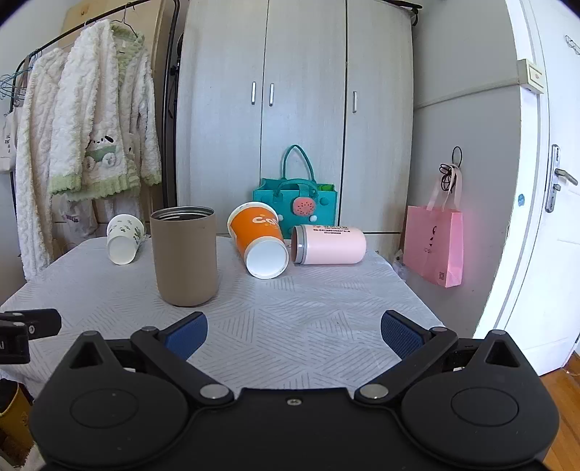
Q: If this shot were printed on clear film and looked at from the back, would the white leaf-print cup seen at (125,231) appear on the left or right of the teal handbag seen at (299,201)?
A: right
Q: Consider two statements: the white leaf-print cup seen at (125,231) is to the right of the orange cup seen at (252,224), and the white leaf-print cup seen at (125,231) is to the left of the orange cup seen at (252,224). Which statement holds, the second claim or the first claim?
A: the second claim
